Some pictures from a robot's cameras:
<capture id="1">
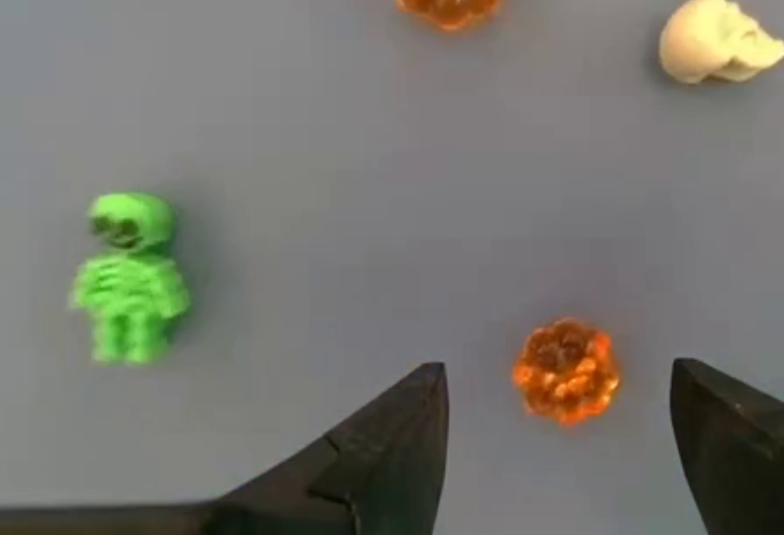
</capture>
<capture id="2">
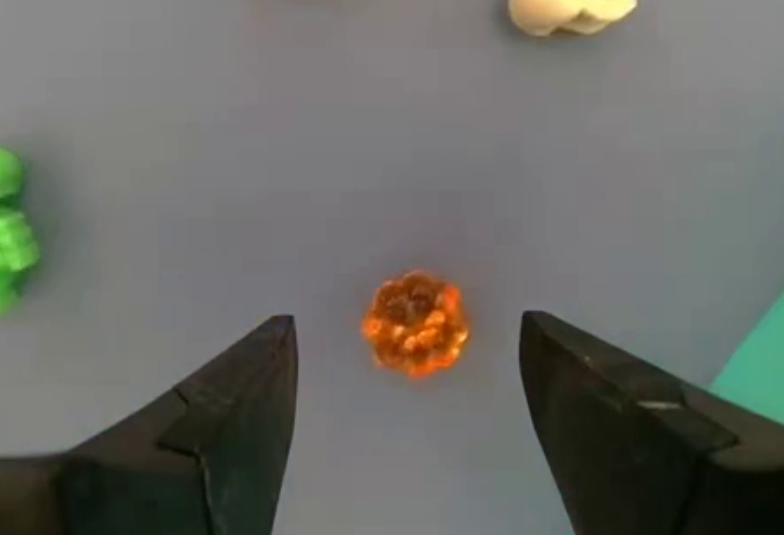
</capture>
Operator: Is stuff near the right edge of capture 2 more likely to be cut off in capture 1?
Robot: Yes
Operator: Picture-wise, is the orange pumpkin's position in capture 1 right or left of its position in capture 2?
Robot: Right
